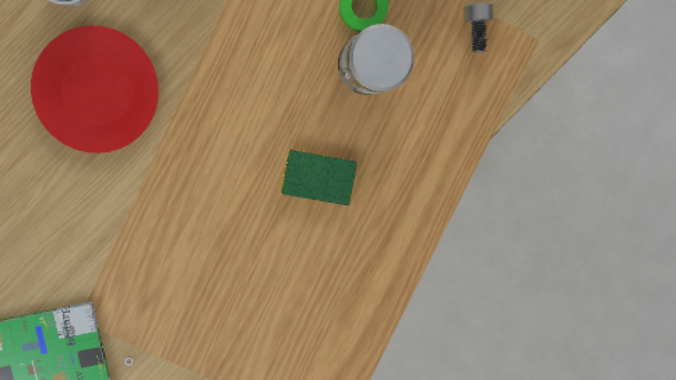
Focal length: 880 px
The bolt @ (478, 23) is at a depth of 109.0 cm.
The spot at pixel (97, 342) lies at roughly 106.4 cm from the camera.
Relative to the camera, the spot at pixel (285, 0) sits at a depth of 108.4 cm.
